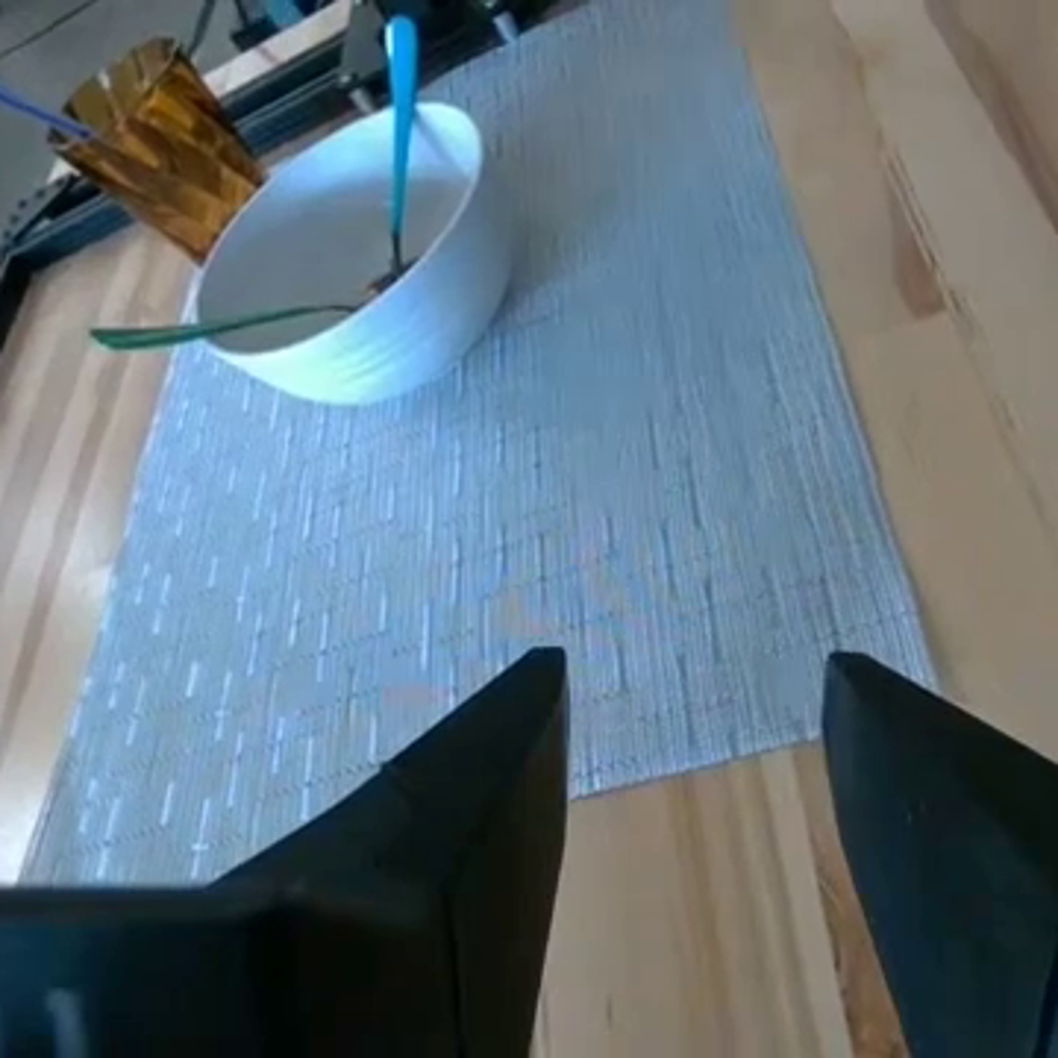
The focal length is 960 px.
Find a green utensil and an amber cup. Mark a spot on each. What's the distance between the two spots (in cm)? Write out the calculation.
Green utensil: pixel (221, 333), depth ≈ 42.9 cm
Amber cup: pixel (160, 133), depth ≈ 52.7 cm
Difference in the image plane ≈ 15.4 cm
Depth difference = 52.7 − 42.9 = 9.8 cm
Distance = √(difference in the image plane² + depth difference²) = √(15.4² + 9.8²) = 18.3 cm
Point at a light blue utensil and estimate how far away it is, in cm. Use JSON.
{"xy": [398, 133], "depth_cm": 45.1}
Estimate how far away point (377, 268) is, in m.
0.495
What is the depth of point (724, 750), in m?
0.297
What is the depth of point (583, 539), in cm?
36.7
